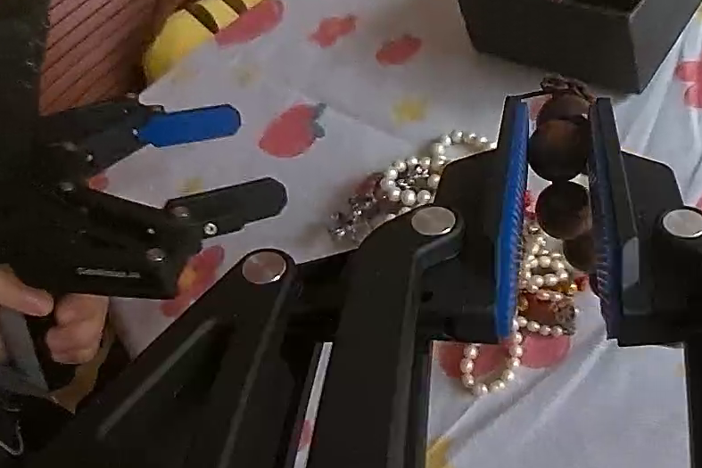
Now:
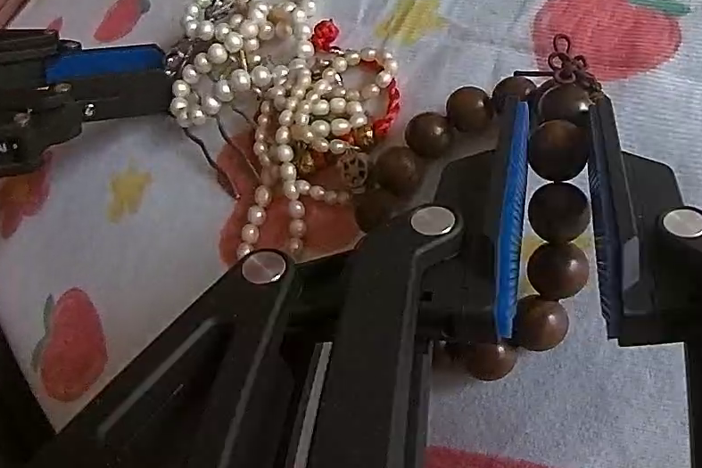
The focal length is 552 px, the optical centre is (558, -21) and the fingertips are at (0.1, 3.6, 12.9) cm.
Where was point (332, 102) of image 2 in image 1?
[540, 259]
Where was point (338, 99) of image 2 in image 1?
[544, 257]
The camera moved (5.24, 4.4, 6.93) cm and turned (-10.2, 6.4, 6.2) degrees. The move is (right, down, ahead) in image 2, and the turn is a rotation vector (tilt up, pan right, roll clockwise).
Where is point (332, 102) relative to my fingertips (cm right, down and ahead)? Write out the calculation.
Match in image 1: (540, 259)
Lens distortion: too large to triangulate
Estimated depth ≈ 16.1 cm
Right of the camera ≈ -7.1 cm
Down from the camera ≈ 3.9 cm
From the fingertips = (right, down, depth) - fingertips = (-7.1, 3.9, 16.1) - (0.1, 3.6, 12.9) = (-7.2, 0.3, 3.2) cm
Between the fingers? no
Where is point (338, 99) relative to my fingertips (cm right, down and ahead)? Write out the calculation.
Match in image 1: (544, 257)
Lens distortion: too large to triangulate
Estimated depth ≈ 16.2 cm
Right of the camera ≈ -7.0 cm
Down from the camera ≈ 3.8 cm
From the fingertips = (right, down, depth) - fingertips = (-7.0, 3.8, 16.2) - (0.1, 3.6, 12.9) = (-7.1, 0.2, 3.3) cm
Between the fingers? no
